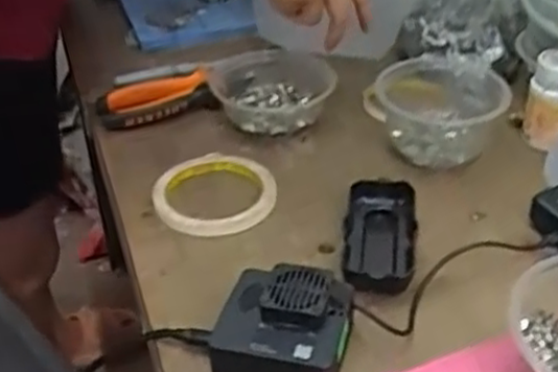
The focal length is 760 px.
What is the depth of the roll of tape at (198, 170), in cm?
61.7
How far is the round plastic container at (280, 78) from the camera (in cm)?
72.9
